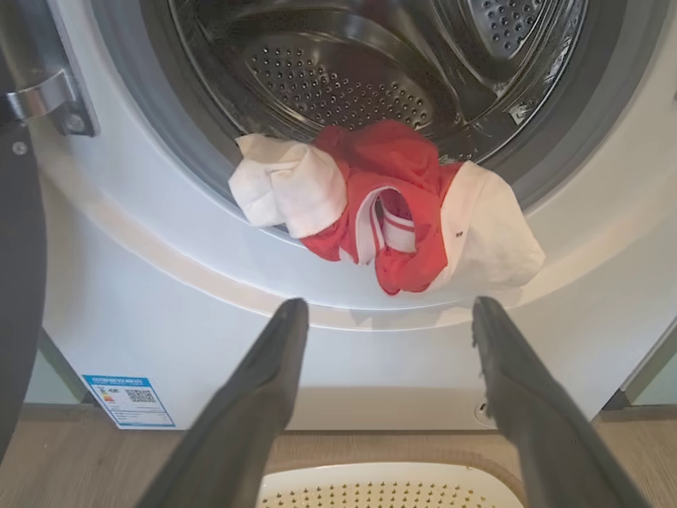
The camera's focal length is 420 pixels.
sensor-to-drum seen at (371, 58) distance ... 599 mm
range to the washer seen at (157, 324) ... 411 mm
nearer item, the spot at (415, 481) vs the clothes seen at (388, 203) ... the clothes seen at (388, 203)
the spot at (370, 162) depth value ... 340 mm
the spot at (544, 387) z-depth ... 69 mm
